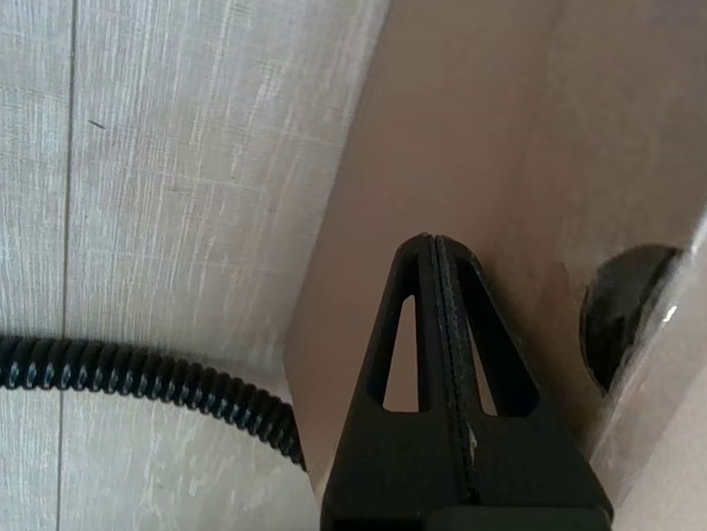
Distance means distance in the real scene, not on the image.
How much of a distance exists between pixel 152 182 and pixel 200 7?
6.7 cm

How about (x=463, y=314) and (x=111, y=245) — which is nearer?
(x=463, y=314)

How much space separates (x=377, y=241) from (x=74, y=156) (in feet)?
0.370

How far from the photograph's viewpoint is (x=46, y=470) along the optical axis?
0.290m

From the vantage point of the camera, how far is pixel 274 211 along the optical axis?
0.758 feet

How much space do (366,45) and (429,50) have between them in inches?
1.80

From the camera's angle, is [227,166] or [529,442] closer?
[529,442]

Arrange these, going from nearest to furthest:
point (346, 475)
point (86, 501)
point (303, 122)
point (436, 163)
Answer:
point (346, 475) < point (436, 163) < point (303, 122) < point (86, 501)

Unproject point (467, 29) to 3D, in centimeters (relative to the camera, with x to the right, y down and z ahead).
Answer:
(3.1, -6.4, 14.4)

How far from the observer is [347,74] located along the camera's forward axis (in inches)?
8.08

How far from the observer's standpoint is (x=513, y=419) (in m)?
0.082

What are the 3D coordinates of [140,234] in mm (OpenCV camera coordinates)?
(-86, -13, 221)

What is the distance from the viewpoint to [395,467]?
0.075m

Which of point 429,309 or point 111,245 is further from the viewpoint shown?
point 111,245

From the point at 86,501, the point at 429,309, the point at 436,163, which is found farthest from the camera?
the point at 86,501

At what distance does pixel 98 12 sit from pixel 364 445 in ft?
0.541

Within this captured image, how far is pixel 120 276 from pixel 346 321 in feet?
0.331

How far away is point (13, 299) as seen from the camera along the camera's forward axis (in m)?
0.222

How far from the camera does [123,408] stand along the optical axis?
0.278 m

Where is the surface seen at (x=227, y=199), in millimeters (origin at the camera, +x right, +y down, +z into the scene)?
(-51, -27, 222)

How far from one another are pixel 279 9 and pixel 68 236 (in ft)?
0.387

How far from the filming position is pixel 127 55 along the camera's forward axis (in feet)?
0.598

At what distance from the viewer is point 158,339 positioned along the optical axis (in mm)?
252
